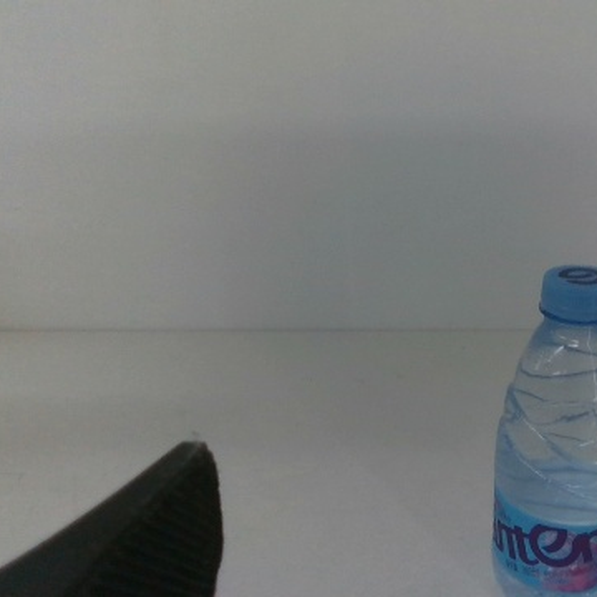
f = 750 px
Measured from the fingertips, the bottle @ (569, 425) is 198 mm away.
